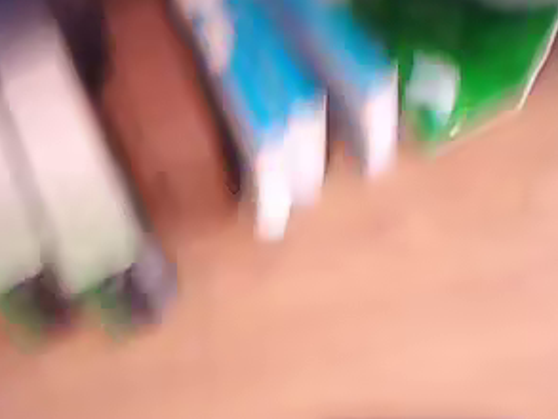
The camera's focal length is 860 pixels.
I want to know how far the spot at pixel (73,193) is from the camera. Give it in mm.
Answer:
approximately 387 mm
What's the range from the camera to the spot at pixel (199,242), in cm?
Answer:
approximately 42.2 cm
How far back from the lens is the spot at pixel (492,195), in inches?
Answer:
approximately 15.9 in
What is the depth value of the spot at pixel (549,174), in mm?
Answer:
approximately 405 mm
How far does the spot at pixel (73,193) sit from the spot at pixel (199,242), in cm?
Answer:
approximately 6.3 cm
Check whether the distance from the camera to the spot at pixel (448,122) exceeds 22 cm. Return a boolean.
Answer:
true
